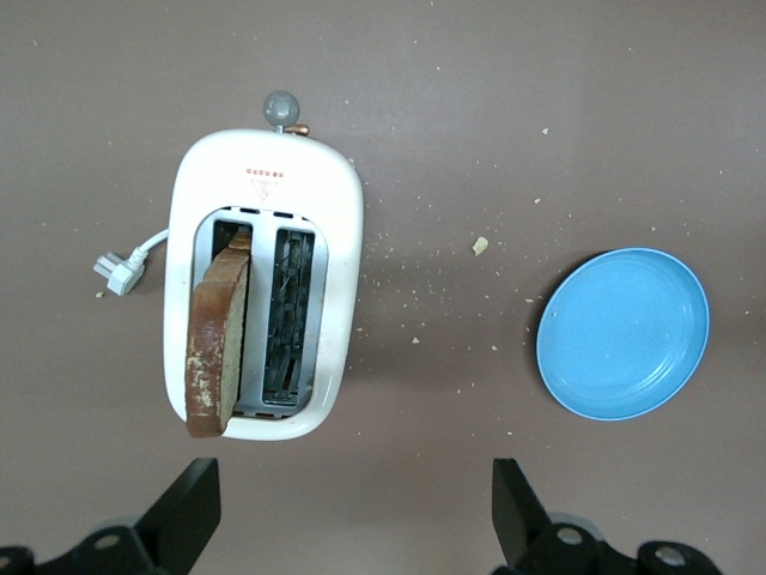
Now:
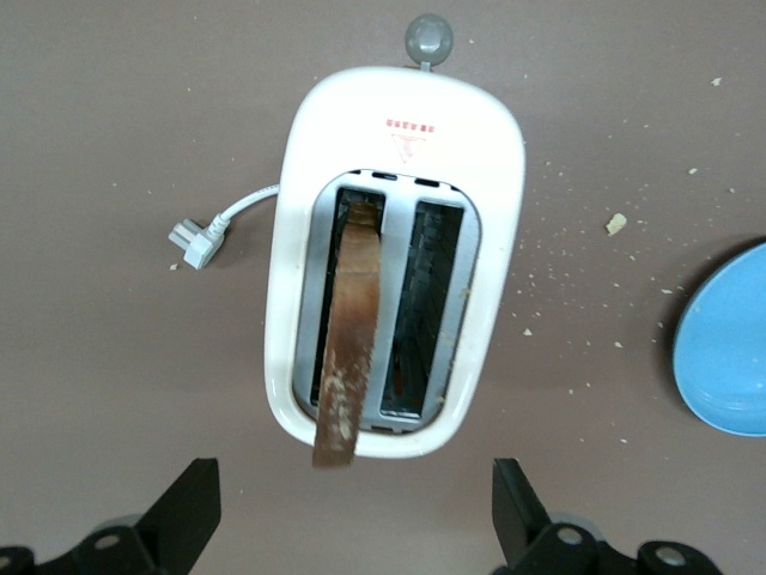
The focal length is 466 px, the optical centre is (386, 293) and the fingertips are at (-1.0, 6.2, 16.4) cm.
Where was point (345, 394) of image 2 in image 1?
[203, 370]
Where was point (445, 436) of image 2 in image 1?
[319, 418]
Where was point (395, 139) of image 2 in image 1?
[254, 183]
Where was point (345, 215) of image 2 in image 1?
[225, 241]
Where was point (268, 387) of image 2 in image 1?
[168, 386]
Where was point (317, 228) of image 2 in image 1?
[200, 252]
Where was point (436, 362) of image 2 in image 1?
[304, 357]
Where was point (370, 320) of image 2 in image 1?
[221, 314]
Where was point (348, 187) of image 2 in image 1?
[223, 220]
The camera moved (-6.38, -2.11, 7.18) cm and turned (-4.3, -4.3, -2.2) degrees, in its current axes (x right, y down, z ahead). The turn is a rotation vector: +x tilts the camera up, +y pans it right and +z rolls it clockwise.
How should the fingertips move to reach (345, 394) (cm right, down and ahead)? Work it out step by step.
Same point in image 1: (203, 370)
Lens distortion: small
With the camera's turn undone = (203, 370) rotated by (4.3, 4.3, 2.2) degrees = (242, 327)
Parallax in x = 242 - 345 = -103 px
Pixels from centre = 242 - 386 = -144 px
Depth = (focal length · move right - pixels from centre · move ahead) / parallax = (466 · (-6.38) - (-144) · 7.18) / (-103) = (-2973.08 - (-1033.92)) / (-103) = -1939.16 / (-103) = 18.8 cm
Right of the camera = (x - centre x) · depth / focal length = (345 - 386) · 18.8 / 466 = -1.7 cm
Down from the camera = (y - centre y) · depth / focal length = (394 - 293) · 18.8 / 466 = 4.1 cm
Offset = (right, down, depth) - fingertips = (-1.7, 4.1, 18.8) - (-1.0, 6.2, 16.4) = (-0.7, -2.1, 2.4) cm
Between the fingers? no
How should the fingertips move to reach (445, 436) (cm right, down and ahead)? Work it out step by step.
Same point in image 1: (319, 418)
Lens distortion: small
With the camera's turn undone = (319, 418) rotated by (4.3, 4.3, 2.2) degrees = (351, 378)
Parallax in x = 351 - 445 = -94 px
Pixels from centre = 351 - 386 = -35 px
Depth = (focal length · move right - pixels from centre · move ahead) / parallax = (466 · (-6.38) - (-35) · 7.18) / (-94) = (-2973.08 - (-251.3)) / (-94) = -2721.78 / (-94) = 29.0 cm
Right of the camera = (x - centre x) · depth / focal length = (445 - 386) · 29.0 / 466 = 3.7 cm
Down from the camera = (y - centre y) · depth / focal length = (436 - 293) · 29.0 / 466 = 8.9 cm
Offset = (right, down, depth) - fingertips = (3.7, 8.9, 29.0) - (-1.0, 6.2, 16.4) = (4.7, 2.7, 12.6) cm
Between the fingers? no
